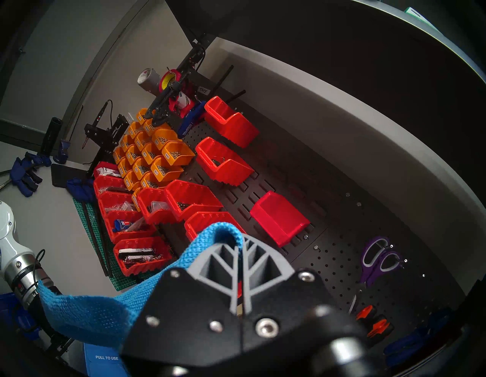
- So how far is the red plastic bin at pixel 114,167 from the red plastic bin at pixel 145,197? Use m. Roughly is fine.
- 0.38 m
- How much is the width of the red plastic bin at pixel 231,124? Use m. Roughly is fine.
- 0.07 m
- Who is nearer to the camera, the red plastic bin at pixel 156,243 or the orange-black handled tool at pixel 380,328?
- the orange-black handled tool
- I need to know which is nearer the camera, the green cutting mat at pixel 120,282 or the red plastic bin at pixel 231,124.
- the red plastic bin
